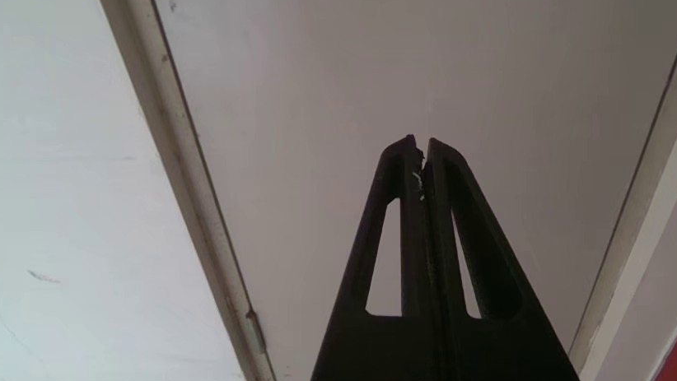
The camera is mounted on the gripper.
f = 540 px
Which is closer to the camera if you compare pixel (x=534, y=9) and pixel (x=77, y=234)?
Pixel (x=534, y=9)
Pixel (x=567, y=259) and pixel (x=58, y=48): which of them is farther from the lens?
Pixel (x=567, y=259)
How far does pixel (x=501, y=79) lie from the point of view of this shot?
526 millimeters
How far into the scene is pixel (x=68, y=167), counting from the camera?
609 millimeters
